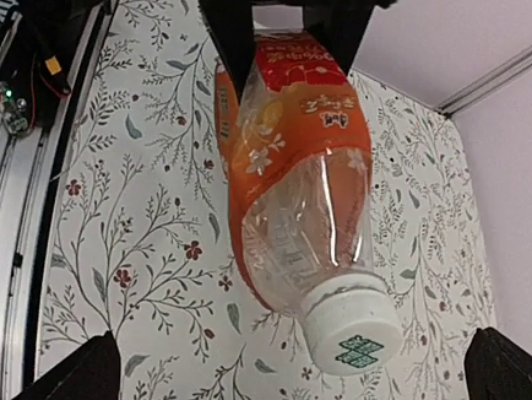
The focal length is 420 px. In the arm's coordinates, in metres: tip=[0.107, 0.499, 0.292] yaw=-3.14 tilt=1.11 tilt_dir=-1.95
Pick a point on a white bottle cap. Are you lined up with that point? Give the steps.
White bottle cap: at (352, 328)
Where the gripper would land if it went straight down: (85, 357)
Error right in the picture ≈ 0.020 m
Error up in the picture ≈ 0.009 m
Picture right, in the arm's axes = (cos(yaw), sin(yaw)) = (cos(-3.14), sin(-3.14)) = (-1.000, -0.002)
Picture up, in the arm's axes = (-sin(yaw), cos(yaw)) = (0.002, -1.000)
Move = error right × picture right + error up × picture up = 0.020 × (-1.000, -0.002) + 0.009 × (0.002, -1.000) = (-0.020, -0.009) m
New position = tip + move = (0.107, 0.499) + (-0.020, -0.009) = (0.087, 0.490) m
Length of the move = √((-0.020)² + (-0.009)²) = 0.022 m
Lined up (within 0.02 m)? 0.022 ≥ 0.02, so no
